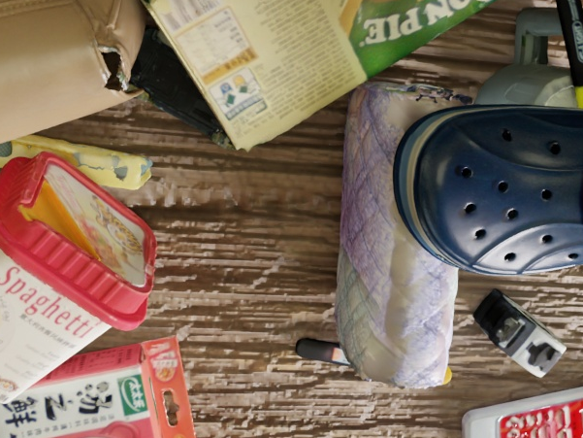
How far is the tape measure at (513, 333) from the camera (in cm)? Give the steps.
Opposite edges: (480, 301), (555, 364)
Actual span across the line of sight ≈ 7.5 cm
Span in pixels = sqrt((555 - 480)^2 + (364 - 301)^2) = 98 px
Focal length ≈ 890 px
Depth = focal length * actual span / span in pixels = 890 * 7.5 / 98 = 68.1 cm
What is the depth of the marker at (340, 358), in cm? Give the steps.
Opposite edges: (294, 346), (452, 374)
Actual span across the line of sight ≈ 12.4 cm
Span in pixels = sqrt((452 - 294)^2 + (374 - 346)^2) = 160 px
Depth = focal length * actual span / span in pixels = 890 * 12.4 / 160 = 69.0 cm
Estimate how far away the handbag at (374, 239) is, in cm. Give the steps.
Opposite edges: (409, 84), (390, 385)
Actual span across the line of sight ≈ 20.5 cm
Span in pixels = sqrt((409 - 390)^2 + (385 - 84)^2) = 302 px
Depth = focal length * actual span / span in pixels = 890 * 20.5 / 302 = 60.4 cm
